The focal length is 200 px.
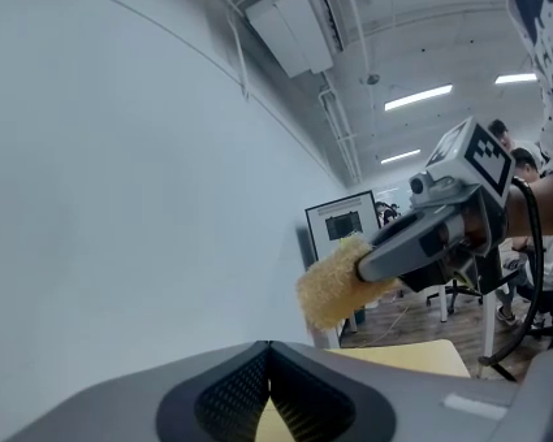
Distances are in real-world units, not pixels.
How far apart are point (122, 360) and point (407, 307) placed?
8.823 ft

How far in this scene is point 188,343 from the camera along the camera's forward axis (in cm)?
44.7

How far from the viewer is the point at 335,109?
108.62 inches

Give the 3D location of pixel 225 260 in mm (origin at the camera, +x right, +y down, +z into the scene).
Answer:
(-184, 143, 682)

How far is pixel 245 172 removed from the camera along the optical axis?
98.3cm

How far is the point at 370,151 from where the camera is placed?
5278 millimetres

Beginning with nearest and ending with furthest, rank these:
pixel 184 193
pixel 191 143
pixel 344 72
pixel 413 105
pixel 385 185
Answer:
pixel 184 193
pixel 191 143
pixel 344 72
pixel 413 105
pixel 385 185

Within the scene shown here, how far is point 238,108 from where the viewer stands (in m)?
1.12

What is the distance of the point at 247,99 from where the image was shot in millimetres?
1290

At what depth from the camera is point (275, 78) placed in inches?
93.12

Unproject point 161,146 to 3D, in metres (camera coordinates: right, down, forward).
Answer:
(-0.365, -0.251, 0.564)

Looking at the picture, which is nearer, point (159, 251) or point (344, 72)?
point (159, 251)

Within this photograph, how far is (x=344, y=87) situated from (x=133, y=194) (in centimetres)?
398.2

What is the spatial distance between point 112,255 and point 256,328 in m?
0.59

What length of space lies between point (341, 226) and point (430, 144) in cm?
642.5

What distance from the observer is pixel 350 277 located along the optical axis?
0.478 ft

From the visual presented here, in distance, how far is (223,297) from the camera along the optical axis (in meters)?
0.62

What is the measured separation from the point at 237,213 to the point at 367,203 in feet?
2.54

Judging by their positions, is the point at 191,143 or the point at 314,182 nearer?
the point at 191,143

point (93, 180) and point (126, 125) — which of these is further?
point (126, 125)

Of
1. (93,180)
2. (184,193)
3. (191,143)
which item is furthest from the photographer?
(191,143)

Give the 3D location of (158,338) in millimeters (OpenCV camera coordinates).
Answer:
(-293, 287, 382)

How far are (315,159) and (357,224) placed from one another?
191.6 centimetres
